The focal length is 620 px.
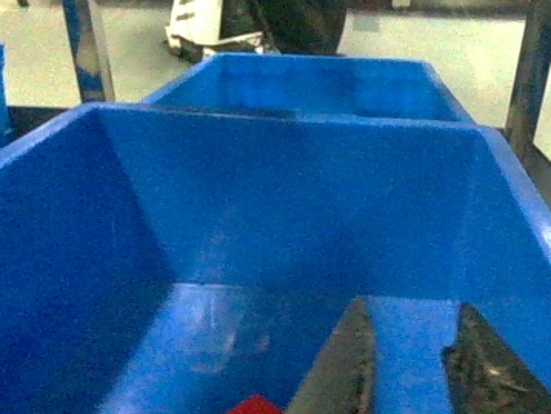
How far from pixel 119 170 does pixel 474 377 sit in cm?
51.1

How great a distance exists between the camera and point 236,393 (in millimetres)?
465

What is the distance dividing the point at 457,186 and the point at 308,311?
0.561 ft

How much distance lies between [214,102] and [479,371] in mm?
822

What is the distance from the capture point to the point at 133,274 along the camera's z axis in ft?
1.955

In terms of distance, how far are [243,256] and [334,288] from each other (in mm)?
89

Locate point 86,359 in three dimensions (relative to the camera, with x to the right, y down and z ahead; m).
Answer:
(-0.143, 0.117, 0.501)

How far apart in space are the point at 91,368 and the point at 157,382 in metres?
0.054

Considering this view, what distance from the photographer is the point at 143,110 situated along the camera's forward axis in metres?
0.536

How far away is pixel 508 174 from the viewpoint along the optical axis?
1.341ft

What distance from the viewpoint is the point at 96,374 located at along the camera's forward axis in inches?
19.13

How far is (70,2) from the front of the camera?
34.76 inches

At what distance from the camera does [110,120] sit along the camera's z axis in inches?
21.47

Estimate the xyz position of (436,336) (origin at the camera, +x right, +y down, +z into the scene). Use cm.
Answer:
(13.7, 11.0, 51.5)

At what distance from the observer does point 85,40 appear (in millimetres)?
914

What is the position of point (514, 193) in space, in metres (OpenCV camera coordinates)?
(0.153, -0.008, 0.379)

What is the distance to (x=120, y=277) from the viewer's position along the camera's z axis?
588 mm
